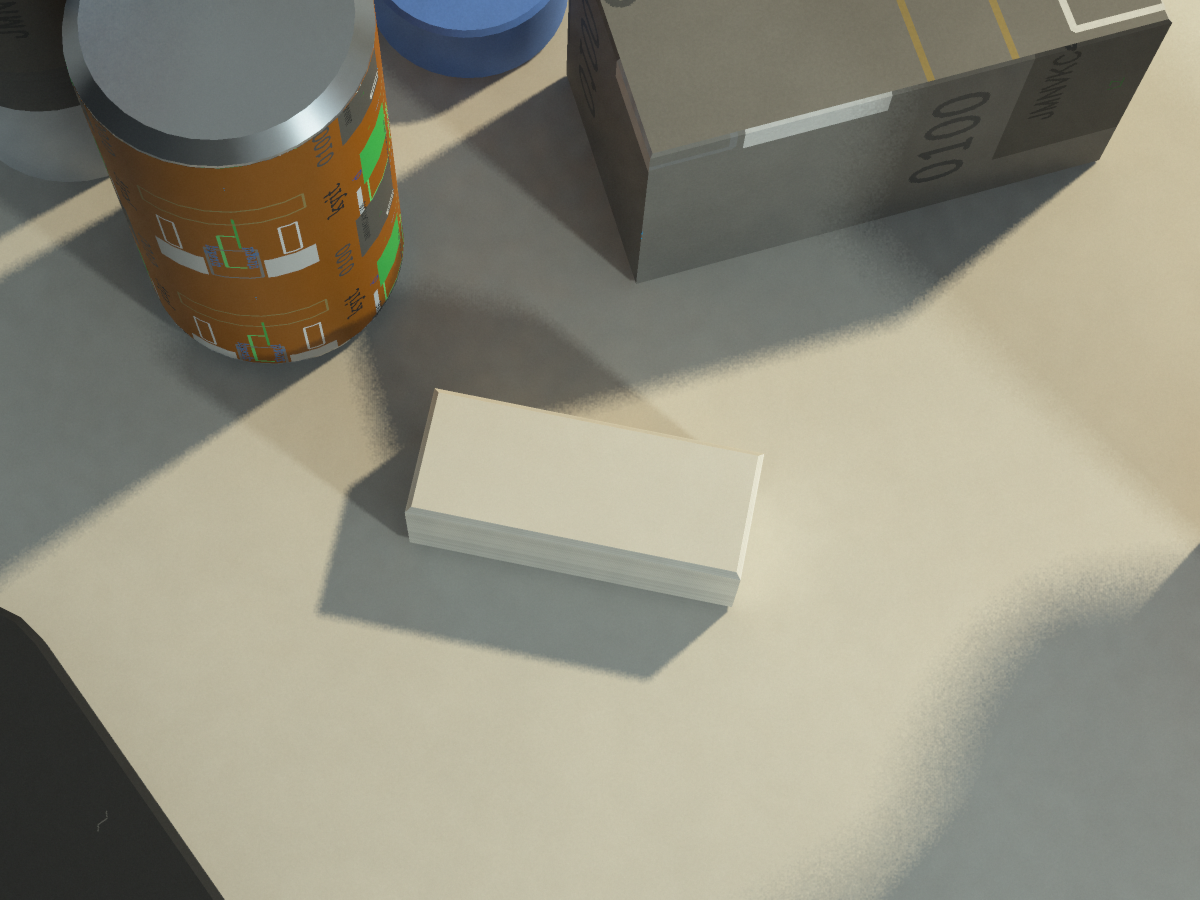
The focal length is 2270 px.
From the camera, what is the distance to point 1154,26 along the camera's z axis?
53.6 centimetres

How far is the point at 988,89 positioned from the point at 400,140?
0.158m

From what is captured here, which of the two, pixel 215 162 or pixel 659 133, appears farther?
pixel 659 133

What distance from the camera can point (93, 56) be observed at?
1.548 ft

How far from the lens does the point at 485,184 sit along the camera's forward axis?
599 mm

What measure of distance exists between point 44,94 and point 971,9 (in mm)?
224

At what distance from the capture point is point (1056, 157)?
59.5cm

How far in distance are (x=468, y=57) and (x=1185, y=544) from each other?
0.224 meters

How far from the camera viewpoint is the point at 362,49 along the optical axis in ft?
1.565

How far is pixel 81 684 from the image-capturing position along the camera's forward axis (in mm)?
553

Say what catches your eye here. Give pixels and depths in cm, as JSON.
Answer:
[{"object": "can", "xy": [247, 162], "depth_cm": 46.9}]

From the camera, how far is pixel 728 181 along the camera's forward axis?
546 millimetres

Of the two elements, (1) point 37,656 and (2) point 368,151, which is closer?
(2) point 368,151

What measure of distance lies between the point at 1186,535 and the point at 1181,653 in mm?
31

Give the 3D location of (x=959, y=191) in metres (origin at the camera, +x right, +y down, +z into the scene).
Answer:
(0.095, -0.068, 0.597)

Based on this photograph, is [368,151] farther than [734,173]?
No

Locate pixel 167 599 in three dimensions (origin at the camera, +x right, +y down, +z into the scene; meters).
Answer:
(-0.107, 0.037, 0.560)

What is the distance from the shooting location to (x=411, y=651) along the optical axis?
0.558 metres
